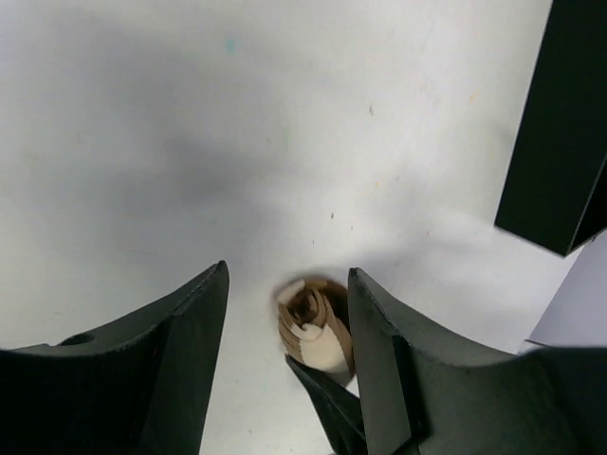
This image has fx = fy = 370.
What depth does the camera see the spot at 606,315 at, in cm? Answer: 63.0
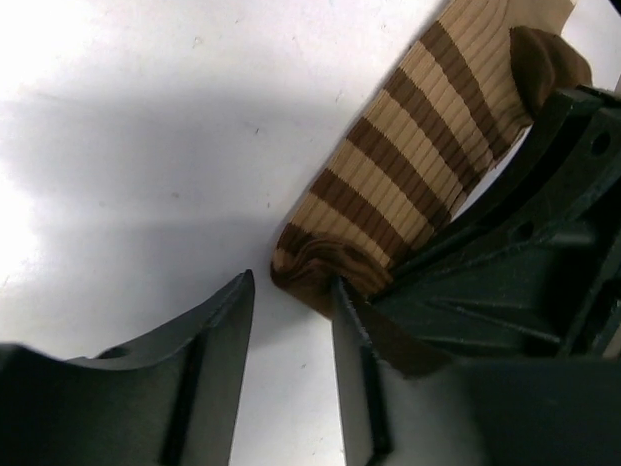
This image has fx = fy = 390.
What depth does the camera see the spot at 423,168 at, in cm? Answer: 17.5
